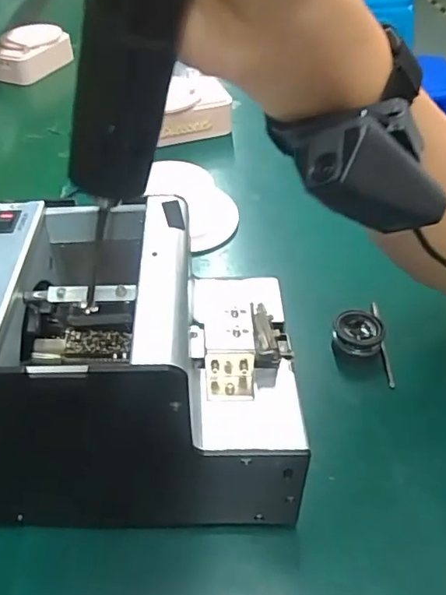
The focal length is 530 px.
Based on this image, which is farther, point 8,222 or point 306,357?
point 306,357

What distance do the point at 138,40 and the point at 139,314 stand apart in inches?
5.34

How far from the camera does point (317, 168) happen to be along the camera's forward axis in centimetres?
20.6

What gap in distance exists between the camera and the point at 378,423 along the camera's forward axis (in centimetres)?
38.5

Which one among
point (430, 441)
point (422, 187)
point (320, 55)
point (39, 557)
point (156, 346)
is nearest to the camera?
point (320, 55)

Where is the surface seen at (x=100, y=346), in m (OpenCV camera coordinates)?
(-0.077, 0.030, 0.327)

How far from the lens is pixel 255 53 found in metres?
0.196

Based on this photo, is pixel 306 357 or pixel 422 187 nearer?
pixel 422 187

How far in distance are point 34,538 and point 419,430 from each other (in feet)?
0.847

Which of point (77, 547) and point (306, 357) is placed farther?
point (306, 357)

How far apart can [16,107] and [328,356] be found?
0.680 m

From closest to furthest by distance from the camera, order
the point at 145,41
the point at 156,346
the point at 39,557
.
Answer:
1. the point at 145,41
2. the point at 156,346
3. the point at 39,557

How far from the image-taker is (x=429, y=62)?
4.976 ft

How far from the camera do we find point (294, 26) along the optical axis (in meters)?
0.185

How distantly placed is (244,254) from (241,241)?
15 mm

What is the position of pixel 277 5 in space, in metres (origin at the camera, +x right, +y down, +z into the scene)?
(0.018, -0.099, 0.175)

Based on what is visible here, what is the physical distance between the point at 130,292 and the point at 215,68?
0.118 m

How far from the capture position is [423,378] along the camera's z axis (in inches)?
15.97

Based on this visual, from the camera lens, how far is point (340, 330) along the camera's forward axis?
0.401 meters

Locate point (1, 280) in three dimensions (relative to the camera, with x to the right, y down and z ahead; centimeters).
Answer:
(-11.0, -0.8, 25.3)

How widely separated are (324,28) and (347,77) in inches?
1.02

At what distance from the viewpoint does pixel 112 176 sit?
0.667 ft

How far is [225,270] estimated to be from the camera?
477mm
